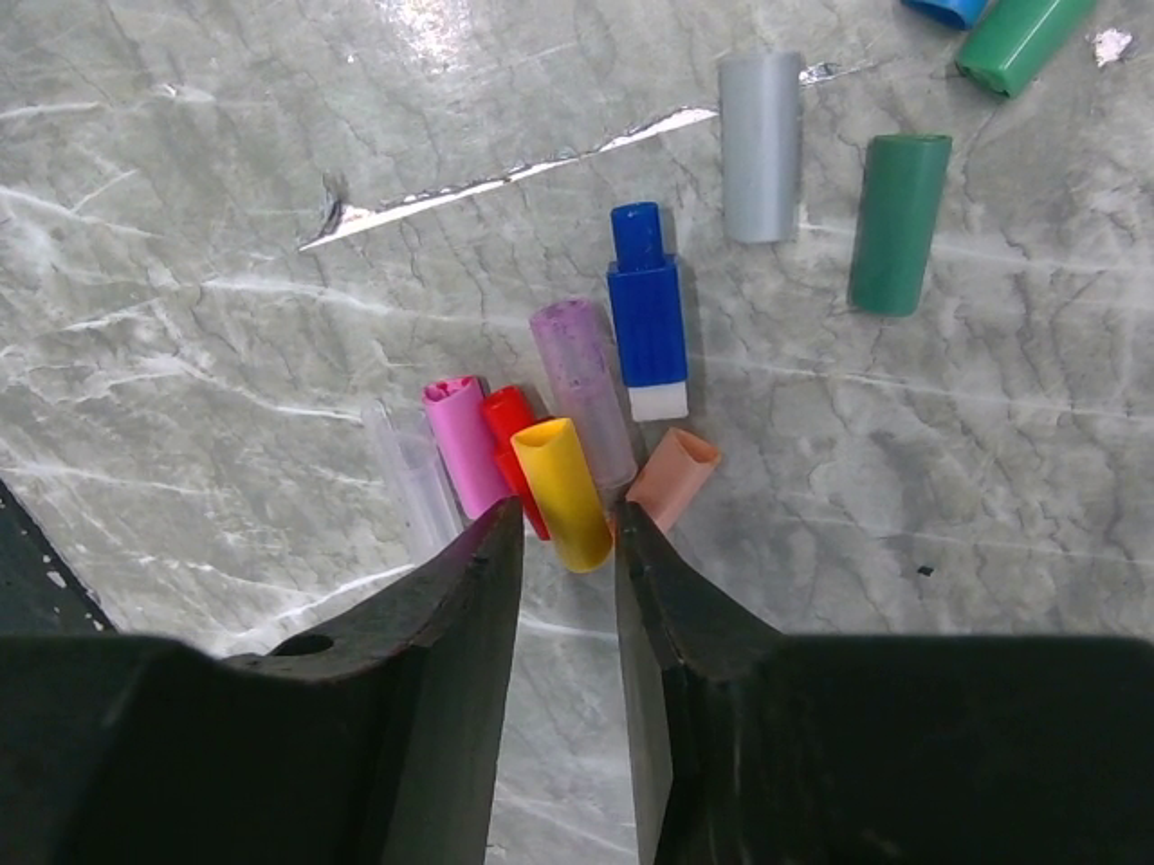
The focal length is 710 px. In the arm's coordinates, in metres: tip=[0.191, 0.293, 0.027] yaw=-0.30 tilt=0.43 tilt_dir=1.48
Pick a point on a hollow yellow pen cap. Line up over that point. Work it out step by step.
Hollow yellow pen cap: at (547, 449)
Spot straight below the gripper: (564, 516)
Gap right in the image ≈ -0.002 m
Gap up in the image ≈ 0.019 m
Image right, in the arm's axes = (cos(yaw), sin(yaw)) = (cos(-0.30), sin(-0.30)) = (0.955, -0.296)
Image up, in the arm's axes = (-sin(yaw), cos(yaw)) = (0.296, 0.955)
Move = gap right × image right + gap up × image up = -0.002 × (0.955, -0.296) + 0.019 × (0.296, 0.955) = (0.004, 0.019) m
Goal = tip + move = (0.191, 0.293) + (0.004, 0.019) = (0.195, 0.312) m
Distance to move = √(0.004² + 0.019²) = 0.019 m
Already lined up (within 0.02 m)? 0.019 < 0.02, so yes
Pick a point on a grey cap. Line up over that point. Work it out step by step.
Grey cap: at (760, 81)
Spot straight below the gripper: (564, 516)
Gap right in the image ≈ 0.033 m
Gap up in the image ≈ 0.082 m
Image right, in the arm's axes = (cos(yaw), sin(yaw)) = (cos(-0.30), sin(-0.30)) = (0.955, -0.296)
Image up, in the arm's axes = (-sin(yaw), cos(yaw)) = (0.296, 0.955)
Move = gap right × image right + gap up × image up = 0.033 × (0.955, -0.296) + 0.082 × (0.296, 0.955) = (0.056, 0.069) m
Goal = tip + move = (0.191, 0.293) + (0.056, 0.069) = (0.247, 0.362) m
Distance to move = √(0.056² + 0.069²) = 0.089 m
Already lined up (within 0.02 m)? 0.089 ≥ 0.02, so no
